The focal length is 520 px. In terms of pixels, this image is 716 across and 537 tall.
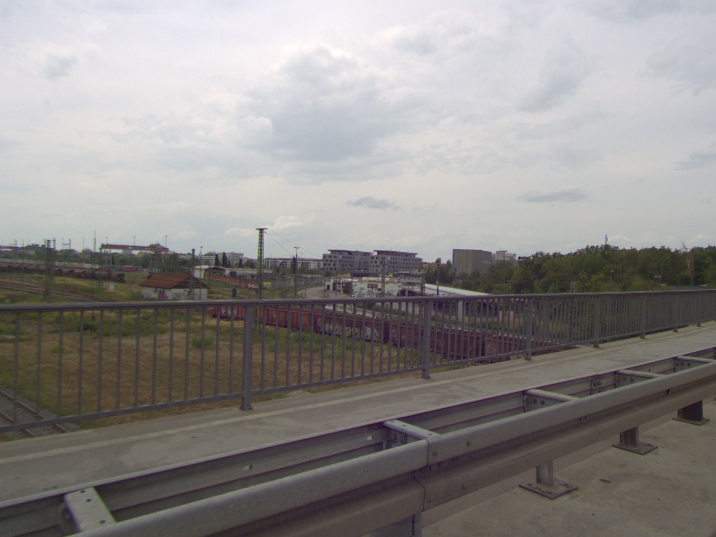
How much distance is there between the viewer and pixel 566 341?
28.3ft

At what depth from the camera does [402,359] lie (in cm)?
5343

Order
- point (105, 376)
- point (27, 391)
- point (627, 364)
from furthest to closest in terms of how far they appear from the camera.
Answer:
1. point (105, 376)
2. point (27, 391)
3. point (627, 364)

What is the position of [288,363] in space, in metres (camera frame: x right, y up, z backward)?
(-6.78, -8.97, -51.62)

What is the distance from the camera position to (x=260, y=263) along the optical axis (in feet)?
227

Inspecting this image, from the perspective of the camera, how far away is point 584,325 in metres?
9.02

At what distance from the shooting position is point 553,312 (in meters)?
8.35

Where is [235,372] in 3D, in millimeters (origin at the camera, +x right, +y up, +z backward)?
(-10668, -8840, -46452)

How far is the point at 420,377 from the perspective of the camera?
4616 centimetres

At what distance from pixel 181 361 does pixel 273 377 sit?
460 inches

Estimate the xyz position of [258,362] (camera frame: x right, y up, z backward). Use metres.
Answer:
(-9.71, -8.88, -51.78)

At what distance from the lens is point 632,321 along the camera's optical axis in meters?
10.4

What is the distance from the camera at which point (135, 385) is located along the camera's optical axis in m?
40.7

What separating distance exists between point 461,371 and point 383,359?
9045 mm

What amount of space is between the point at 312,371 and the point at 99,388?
16931 millimetres

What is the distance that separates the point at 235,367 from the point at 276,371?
402 cm

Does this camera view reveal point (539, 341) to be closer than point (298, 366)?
Yes

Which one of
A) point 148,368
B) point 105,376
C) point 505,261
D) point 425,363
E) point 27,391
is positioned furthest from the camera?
point 505,261

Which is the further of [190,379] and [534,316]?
[190,379]

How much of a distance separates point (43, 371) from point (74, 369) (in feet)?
7.37

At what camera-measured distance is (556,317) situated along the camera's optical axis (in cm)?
832

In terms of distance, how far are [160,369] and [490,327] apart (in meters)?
44.9

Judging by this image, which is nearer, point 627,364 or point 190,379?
point 627,364
